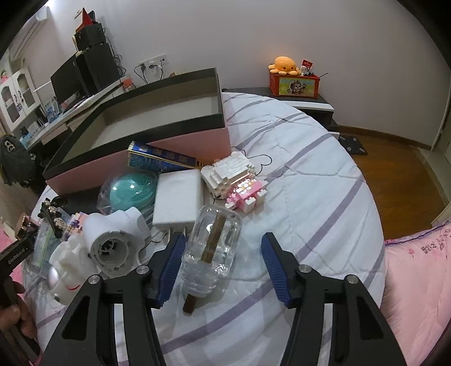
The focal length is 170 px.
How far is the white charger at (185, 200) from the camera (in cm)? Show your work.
Physical size ≈ 4.2 cm
Edge pixels: (155, 197), (204, 202)
Apparent size = √((204 − 155)² + (202 − 197)²) = 49 px
Distance = focal length × physical size / apparent size = 170 × 4.2 / 49 = 14.6 cm
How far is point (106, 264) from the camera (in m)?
0.102
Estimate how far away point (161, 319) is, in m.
0.093
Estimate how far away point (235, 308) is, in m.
0.095
